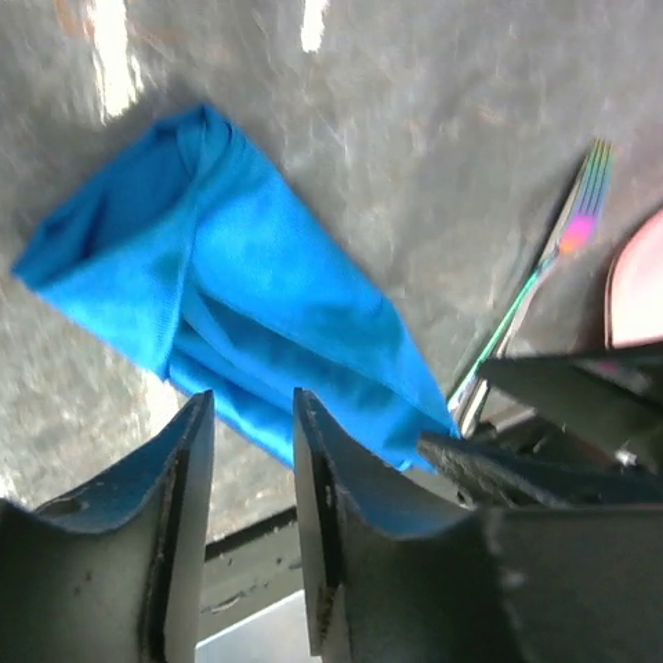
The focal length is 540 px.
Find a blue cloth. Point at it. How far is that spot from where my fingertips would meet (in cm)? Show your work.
Where the fingertips would meet: pixel (251, 401), depth ≈ 14.9 cm
Blue cloth: pixel (184, 256), depth ≈ 17.6 cm
Forward = object depth - fingertip depth = 17.6 - 14.9 = 2.7 cm
Right of the fingertips ≈ -2.2 cm
Down from the fingertips ≈ -4.4 cm
Straight-line distance = √(forward² + right² + down²) = √(2.7² + (-2.2)² + (-4.4)²) = 5.6 cm
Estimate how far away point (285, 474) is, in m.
0.339
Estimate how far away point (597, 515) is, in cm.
3.4
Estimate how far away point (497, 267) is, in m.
0.311
